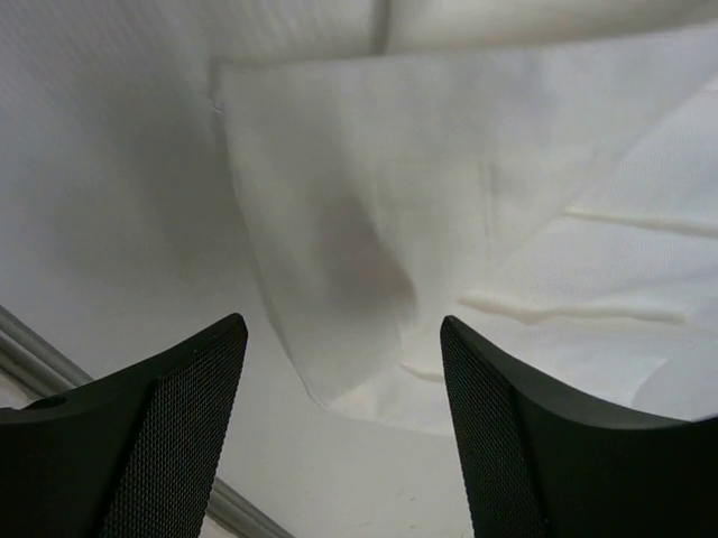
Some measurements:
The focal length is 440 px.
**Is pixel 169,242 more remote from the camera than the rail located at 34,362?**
no

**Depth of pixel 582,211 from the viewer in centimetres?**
19.6

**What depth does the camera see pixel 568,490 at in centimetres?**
6.0

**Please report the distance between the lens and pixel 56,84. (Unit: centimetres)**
14.6

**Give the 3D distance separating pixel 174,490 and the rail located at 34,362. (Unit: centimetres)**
17.3

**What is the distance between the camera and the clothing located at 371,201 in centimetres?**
18.7

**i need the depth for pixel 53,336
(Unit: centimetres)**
20.8

